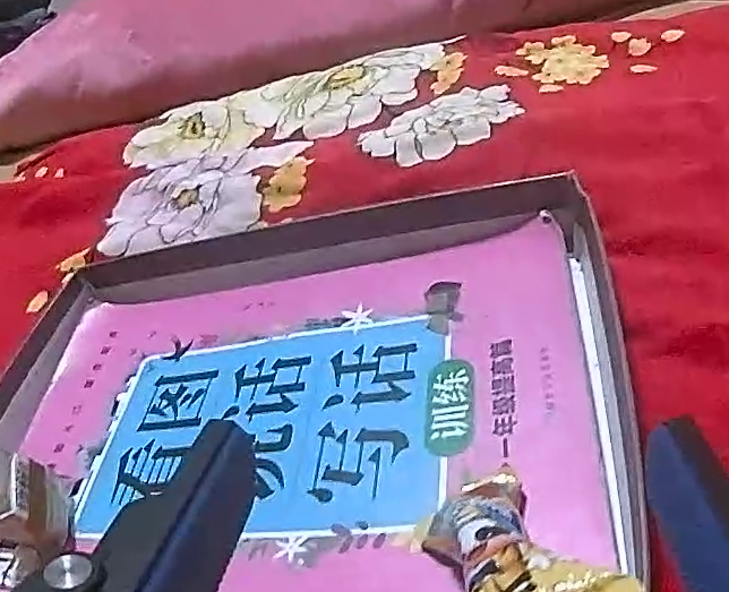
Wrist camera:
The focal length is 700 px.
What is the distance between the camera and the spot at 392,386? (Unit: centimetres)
29.5cm.
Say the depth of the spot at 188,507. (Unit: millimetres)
95mm.
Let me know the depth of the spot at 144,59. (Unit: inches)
27.5in.
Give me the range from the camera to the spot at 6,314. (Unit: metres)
0.460m.
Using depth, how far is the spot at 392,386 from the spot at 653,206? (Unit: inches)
6.1in.
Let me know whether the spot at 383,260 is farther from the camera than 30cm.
Yep.
